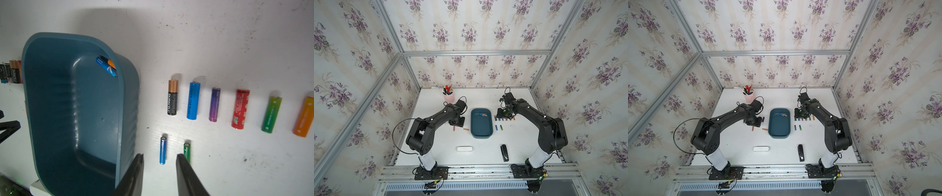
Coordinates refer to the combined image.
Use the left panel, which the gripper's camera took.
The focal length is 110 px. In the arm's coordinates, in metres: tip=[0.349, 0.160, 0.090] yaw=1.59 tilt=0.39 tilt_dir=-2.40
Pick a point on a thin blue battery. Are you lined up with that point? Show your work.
Thin blue battery: pixel (162, 150)
Where the gripper would land: (171, 122)
Error right in the image: about -0.013 m
Error up in the image: about -0.044 m
Image right, in the arm's axes = (cos(yaw), sin(yaw)) = (cos(1.59), sin(1.59)) = (-0.019, 1.000)
Image up, in the arm's axes = (-sin(yaw), cos(yaw)) = (-1.000, -0.019)
Move = error right * image right + error up * image up = -0.013 * (-0.019, 1.000) + (-0.044) * (-1.000, -0.019) = (0.044, -0.012) m
Goal = tip + move = (0.349, 0.160) + (0.044, -0.012) = (0.393, 0.148) m
Length of the move = sqrt(0.044^2 + (-0.012)^2) = 0.046 m
Lined up (within 0.02 m)? 0.046 >= 0.02, so no
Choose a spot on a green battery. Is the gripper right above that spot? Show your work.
Green battery: pixel (187, 151)
Where the gripper would land: (171, 122)
Error right in the image: about 0.025 m
Error up in the image: about -0.038 m
Image right, in the arm's axes = (cos(yaw), sin(yaw)) = (cos(1.59), sin(1.59)) = (-0.019, 1.000)
Image up, in the arm's axes = (-sin(yaw), cos(yaw)) = (-1.000, -0.019)
Move = error right * image right + error up * image up = 0.025 * (-0.019, 1.000) + (-0.038) * (-1.000, -0.019) = (0.038, 0.026) m
Goal = tip + move = (0.349, 0.160) + (0.038, 0.026) = (0.387, 0.186) m
Length of the move = sqrt(0.038^2 + 0.026^2) = 0.046 m
Lined up (within 0.02 m)? 0.046 >= 0.02, so no
